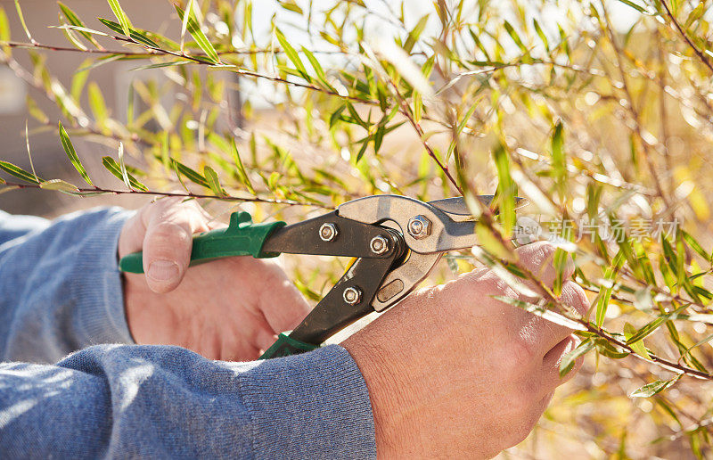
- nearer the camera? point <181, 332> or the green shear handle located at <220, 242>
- The green shear handle located at <220, 242> is nearer.
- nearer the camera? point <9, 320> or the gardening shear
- The gardening shear is nearer.
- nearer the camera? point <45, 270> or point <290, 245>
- Point <290, 245> is nearer.
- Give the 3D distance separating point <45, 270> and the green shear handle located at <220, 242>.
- Estimated: 19.3 centimetres.
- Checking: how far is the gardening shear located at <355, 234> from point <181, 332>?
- The distance is about 20.6 centimetres.
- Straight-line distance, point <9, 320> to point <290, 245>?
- Estimated: 27.7 centimetres.
